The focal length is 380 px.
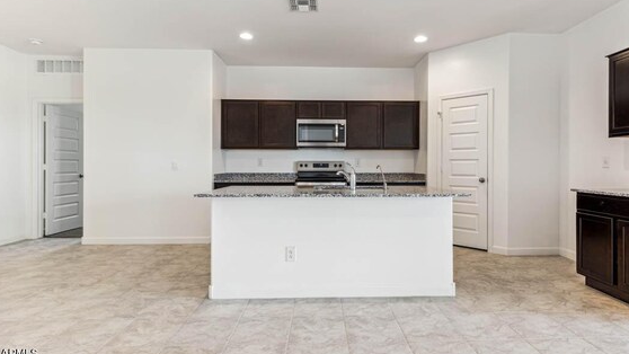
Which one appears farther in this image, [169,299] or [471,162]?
[471,162]

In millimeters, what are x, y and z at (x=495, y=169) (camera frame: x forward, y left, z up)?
(4525, -2197, 90)

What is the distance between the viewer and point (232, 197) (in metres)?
3.03

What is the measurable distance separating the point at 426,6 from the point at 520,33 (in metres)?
1.52

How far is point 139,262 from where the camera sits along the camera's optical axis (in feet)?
14.2

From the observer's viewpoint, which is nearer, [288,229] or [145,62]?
[288,229]

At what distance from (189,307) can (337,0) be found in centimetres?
295

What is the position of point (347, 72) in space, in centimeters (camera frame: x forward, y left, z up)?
(596, -53, 165)

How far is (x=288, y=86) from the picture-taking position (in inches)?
235

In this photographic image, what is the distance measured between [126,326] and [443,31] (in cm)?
420

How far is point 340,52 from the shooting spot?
203 inches

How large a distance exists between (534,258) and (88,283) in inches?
183

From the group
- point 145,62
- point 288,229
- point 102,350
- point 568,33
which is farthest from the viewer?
point 145,62

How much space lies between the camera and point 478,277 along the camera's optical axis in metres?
3.60

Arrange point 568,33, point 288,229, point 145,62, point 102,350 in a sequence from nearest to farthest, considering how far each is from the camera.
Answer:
point 102,350
point 288,229
point 568,33
point 145,62

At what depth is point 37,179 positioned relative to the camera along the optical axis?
5.75m

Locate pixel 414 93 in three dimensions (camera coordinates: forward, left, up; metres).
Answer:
(5.95, -1.59, 1.33)

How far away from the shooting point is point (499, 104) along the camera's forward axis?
14.7ft

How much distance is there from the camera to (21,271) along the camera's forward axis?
13.2 ft

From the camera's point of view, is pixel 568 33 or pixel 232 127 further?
pixel 232 127

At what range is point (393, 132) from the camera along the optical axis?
558 cm

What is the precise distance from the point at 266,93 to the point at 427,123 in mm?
2514

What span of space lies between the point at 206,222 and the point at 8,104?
3.15m
